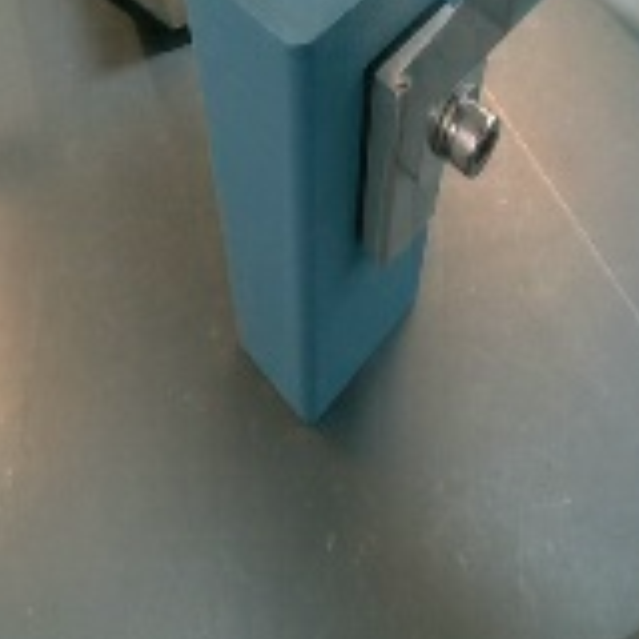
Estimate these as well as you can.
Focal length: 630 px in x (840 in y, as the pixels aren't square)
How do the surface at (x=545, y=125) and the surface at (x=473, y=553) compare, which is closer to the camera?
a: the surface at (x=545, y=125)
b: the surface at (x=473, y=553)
b
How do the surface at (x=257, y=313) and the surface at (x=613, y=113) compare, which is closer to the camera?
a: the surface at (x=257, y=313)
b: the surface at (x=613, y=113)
a
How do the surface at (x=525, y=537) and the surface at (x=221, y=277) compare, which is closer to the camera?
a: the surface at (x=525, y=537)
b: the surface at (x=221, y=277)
a
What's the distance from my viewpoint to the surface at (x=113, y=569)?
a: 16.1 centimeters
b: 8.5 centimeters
a
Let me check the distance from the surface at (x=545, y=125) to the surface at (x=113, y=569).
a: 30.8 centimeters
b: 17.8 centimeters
b
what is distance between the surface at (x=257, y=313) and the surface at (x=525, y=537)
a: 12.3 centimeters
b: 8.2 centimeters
b
